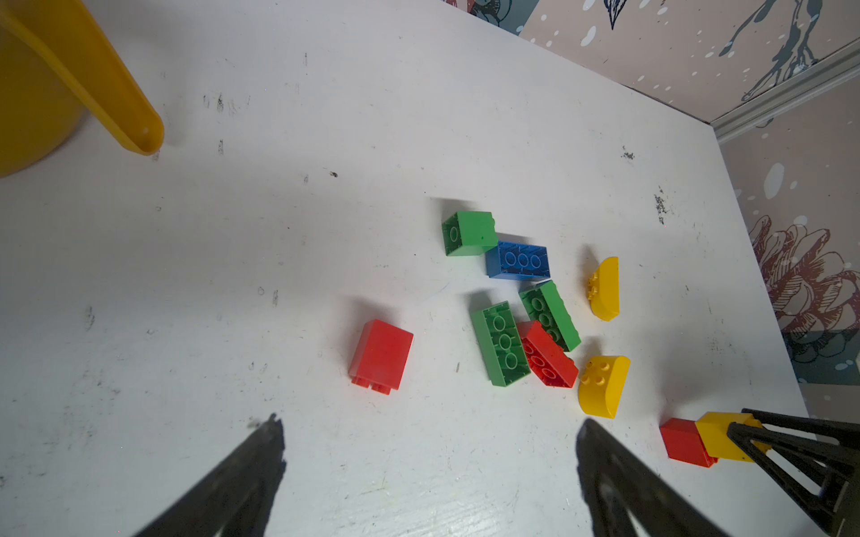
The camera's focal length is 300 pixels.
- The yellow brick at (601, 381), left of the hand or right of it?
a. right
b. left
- a.
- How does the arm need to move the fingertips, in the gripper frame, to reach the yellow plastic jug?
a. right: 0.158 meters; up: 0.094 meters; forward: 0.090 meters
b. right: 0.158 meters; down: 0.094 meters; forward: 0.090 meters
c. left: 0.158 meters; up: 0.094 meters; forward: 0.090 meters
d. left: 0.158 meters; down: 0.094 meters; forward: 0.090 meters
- c.
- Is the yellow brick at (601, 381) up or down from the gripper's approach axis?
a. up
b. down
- b.
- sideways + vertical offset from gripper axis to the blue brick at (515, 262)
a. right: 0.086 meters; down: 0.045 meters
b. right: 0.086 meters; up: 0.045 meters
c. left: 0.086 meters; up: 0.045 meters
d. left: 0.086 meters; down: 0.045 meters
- a.
